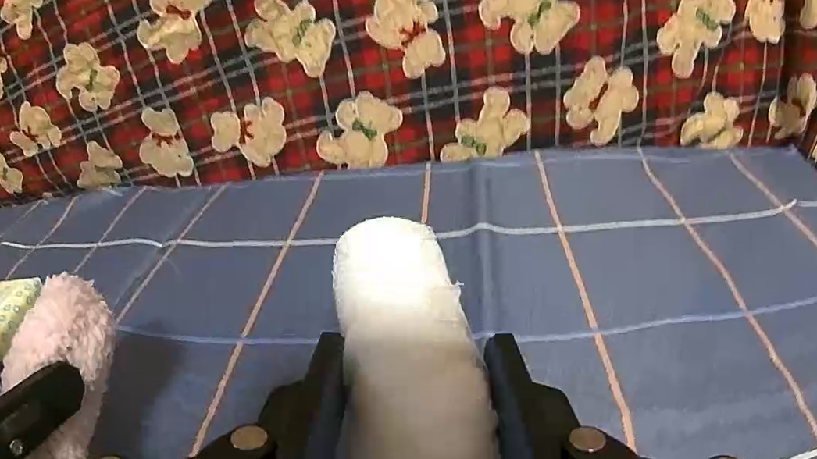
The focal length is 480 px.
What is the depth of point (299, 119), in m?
0.392
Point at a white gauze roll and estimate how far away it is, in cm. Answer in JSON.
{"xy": [418, 395], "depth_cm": 9.8}
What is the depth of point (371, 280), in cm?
12.2
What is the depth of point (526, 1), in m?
0.328
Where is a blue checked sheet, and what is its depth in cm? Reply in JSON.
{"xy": [709, 304], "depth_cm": 21.8}
